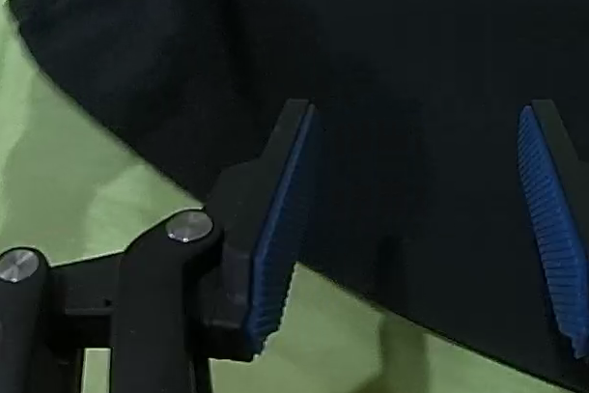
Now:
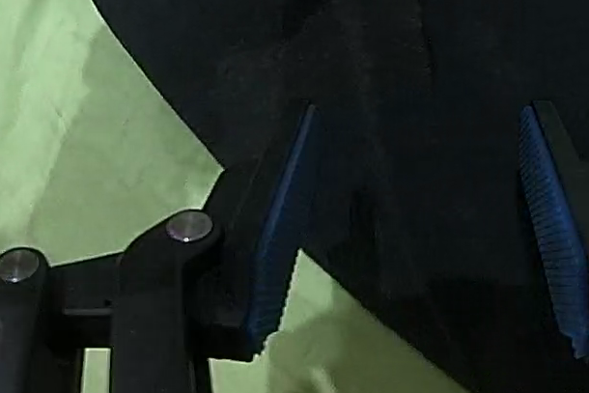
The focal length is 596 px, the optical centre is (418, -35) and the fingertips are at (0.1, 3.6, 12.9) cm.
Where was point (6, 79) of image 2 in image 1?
out of view
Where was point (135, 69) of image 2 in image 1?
[89, 117]
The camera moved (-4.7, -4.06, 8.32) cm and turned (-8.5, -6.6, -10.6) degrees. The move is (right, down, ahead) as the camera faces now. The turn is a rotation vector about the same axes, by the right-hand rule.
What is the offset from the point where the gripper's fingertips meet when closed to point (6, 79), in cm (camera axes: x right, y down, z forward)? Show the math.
In image 1: out of view, so can't triangulate
Depth by eye ≈ 26.7 cm
Right of the camera ≈ -22.8 cm
Down from the camera ≈ 6.3 cm
Offset = (right, down, depth) - fingertips = (-22.8, 6.3, 26.7) - (0.1, 3.6, 12.9) = (-22.9, 2.7, 13.8) cm
Between the fingers? no
